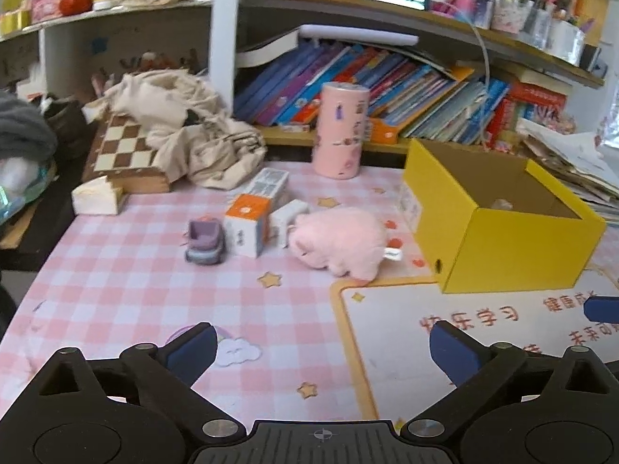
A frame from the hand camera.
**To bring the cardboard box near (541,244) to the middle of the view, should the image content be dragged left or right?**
left

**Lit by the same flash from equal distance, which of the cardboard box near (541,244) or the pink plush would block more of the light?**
the cardboard box

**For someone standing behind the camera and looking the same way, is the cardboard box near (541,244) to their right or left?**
right

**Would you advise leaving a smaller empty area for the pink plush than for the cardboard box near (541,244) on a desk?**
yes

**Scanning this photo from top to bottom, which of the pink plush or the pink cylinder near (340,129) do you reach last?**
the pink plush

